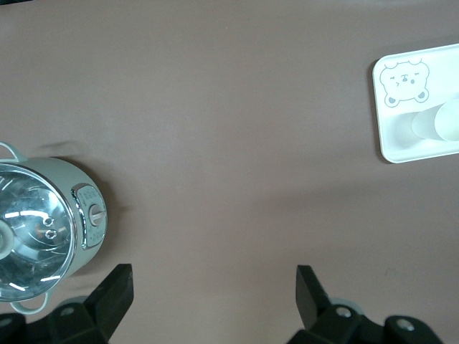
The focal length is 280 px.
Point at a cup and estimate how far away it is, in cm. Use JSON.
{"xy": [439, 123], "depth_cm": 49.5}
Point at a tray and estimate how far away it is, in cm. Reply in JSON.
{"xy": [402, 147], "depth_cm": 58.4}
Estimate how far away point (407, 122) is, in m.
0.58
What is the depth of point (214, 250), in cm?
60.8
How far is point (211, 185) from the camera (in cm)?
59.4
